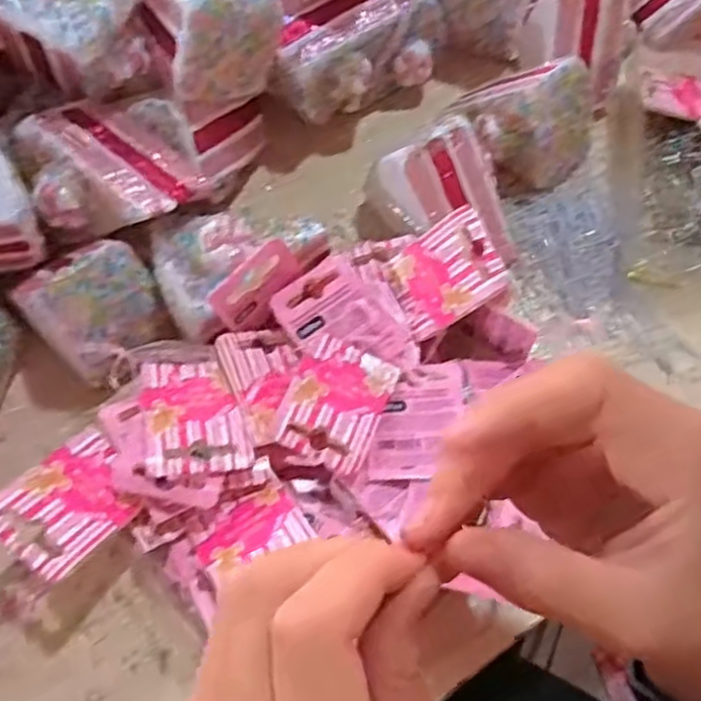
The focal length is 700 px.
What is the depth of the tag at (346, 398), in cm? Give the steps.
Edges: (354, 346), (303, 466)
True size ≈ 6.0 cm
Size in the image = sqrt((354 - 303)^2 + (466 - 346)^2) = 130 px
Distance = focal length * true size / size in the image = 700 * 6.0 / 130 = 32.3 cm
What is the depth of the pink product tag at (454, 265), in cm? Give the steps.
Edges: (397, 300), (494, 245)
True size ≈ 5.4 cm
Size in the image = sqrt((494 - 397)^2 + (300 - 245)^2) = 112 px
Distance = focal length * true size / size in the image = 700 * 5.4 / 112 = 33.8 cm
